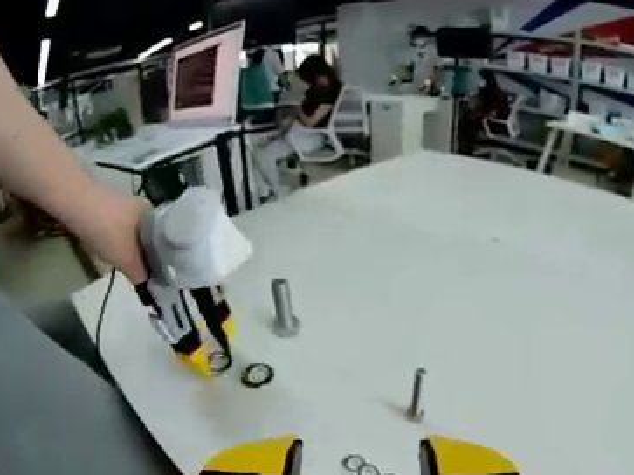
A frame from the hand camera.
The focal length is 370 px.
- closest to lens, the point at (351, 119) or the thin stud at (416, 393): thin stud at (416, 393)
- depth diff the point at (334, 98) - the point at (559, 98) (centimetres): -157
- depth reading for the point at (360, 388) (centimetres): 33
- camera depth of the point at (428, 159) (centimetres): 115
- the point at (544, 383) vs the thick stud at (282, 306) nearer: point at (544, 383)
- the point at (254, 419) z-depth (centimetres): 31
